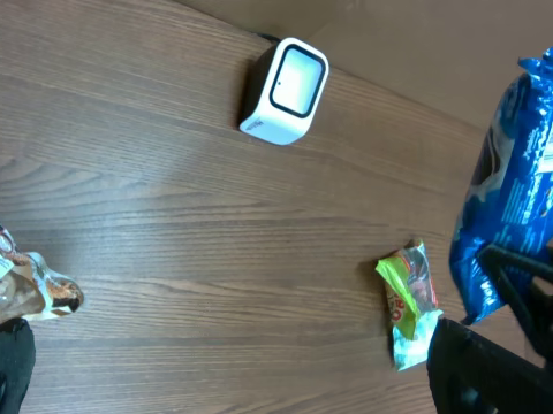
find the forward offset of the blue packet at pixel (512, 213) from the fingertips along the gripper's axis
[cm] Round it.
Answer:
15 centimeters
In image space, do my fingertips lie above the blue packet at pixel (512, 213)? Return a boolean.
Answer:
false
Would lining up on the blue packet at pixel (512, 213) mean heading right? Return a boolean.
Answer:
true
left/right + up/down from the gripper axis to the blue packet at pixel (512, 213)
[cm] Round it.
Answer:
19 centimeters right, 4 centimeters down
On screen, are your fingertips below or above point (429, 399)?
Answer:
above
